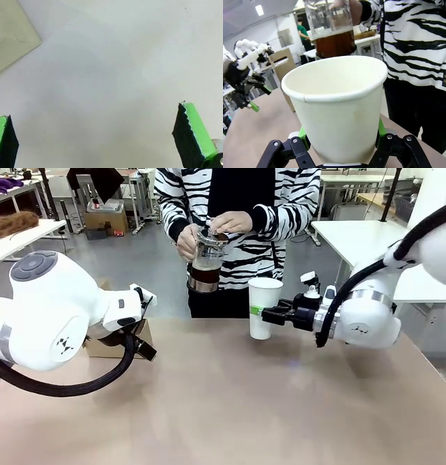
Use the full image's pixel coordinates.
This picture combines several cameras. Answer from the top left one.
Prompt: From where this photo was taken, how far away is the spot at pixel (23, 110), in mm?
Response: Around 243 millimeters.

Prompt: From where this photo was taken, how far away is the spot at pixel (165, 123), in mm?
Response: Around 242 millimeters.

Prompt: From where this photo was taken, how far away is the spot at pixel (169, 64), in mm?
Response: Around 238 millimeters.

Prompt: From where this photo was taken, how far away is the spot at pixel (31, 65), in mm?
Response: Around 240 millimeters.

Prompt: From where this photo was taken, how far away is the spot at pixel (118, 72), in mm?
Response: Around 239 millimeters.

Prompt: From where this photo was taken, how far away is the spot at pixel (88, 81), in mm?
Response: Around 240 millimeters.

